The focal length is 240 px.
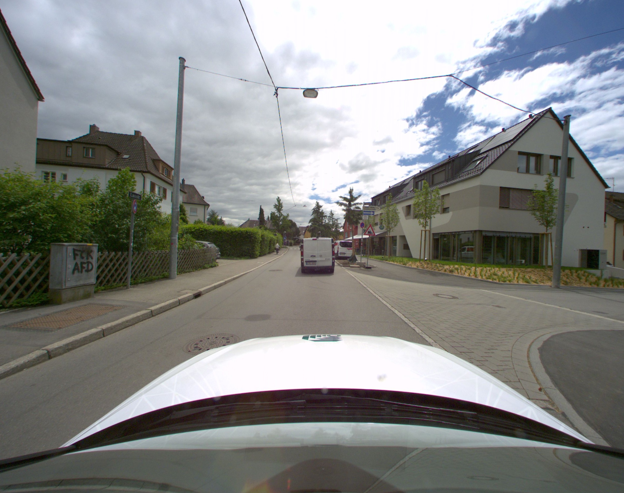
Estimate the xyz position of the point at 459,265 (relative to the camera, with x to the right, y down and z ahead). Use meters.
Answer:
(9.43, 1.22, 14.92)

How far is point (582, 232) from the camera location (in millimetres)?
19447

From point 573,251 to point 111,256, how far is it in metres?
30.4

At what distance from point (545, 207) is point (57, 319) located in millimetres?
23245

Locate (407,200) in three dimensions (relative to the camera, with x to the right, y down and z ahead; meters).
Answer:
(11.47, -5.46, 28.16)

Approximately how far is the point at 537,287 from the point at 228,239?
69.2 feet

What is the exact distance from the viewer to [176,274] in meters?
9.49

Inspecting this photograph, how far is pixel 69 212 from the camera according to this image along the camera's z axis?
6.14 meters

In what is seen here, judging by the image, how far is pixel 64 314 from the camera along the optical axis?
4.75 metres

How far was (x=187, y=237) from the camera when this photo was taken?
492 inches

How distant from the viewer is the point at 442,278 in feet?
42.6

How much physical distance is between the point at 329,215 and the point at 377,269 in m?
61.5

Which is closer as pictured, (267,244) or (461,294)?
(461,294)

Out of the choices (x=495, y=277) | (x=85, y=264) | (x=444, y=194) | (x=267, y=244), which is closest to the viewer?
(x=85, y=264)

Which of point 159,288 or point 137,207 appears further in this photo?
point 137,207

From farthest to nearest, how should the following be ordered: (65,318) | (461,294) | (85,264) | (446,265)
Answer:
(446,265)
(461,294)
(85,264)
(65,318)

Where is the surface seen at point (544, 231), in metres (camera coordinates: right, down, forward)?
(18.99, -1.20, 18.81)

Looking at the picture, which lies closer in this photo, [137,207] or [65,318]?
[65,318]

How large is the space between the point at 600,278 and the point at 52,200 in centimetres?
2576

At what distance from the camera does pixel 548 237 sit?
15.3m

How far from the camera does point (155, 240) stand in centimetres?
1016

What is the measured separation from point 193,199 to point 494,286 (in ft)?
147

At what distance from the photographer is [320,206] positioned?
6548cm
